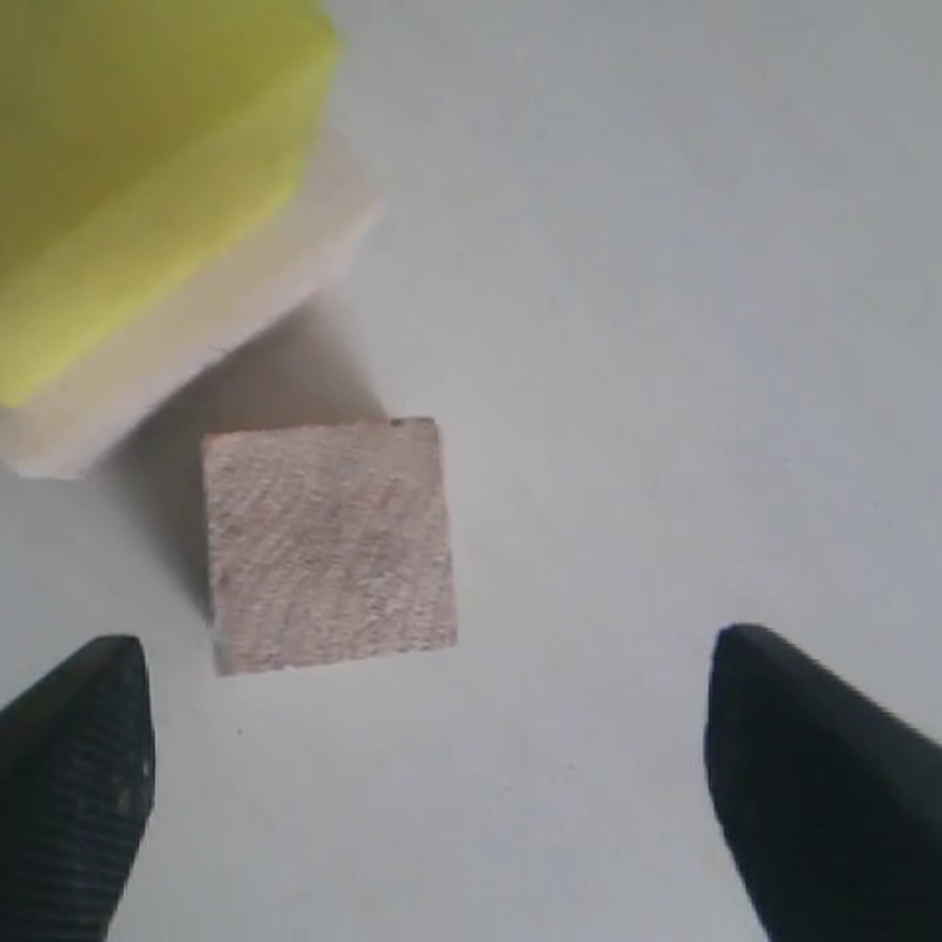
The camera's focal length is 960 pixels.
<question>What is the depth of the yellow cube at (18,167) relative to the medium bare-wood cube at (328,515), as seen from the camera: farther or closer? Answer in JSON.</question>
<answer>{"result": "closer"}</answer>
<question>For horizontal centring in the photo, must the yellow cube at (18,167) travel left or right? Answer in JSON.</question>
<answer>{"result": "right"}</answer>
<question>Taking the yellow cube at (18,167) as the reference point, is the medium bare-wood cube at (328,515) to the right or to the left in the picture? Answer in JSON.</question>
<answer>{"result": "right"}</answer>
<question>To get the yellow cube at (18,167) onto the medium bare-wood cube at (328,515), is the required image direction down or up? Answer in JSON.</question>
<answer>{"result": "down"}</answer>
